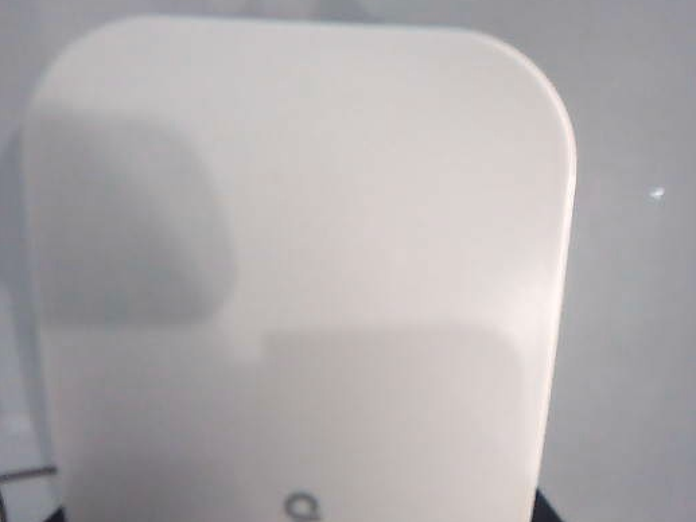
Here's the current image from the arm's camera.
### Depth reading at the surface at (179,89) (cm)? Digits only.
6.3

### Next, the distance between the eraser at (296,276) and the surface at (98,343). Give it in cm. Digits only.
2.3

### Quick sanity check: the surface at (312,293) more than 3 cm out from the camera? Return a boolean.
true

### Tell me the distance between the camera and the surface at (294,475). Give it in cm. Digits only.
7.4

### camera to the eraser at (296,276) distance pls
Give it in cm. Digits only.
6.8

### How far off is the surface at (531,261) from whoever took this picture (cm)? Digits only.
6.9

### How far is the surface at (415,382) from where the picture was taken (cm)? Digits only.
7.2

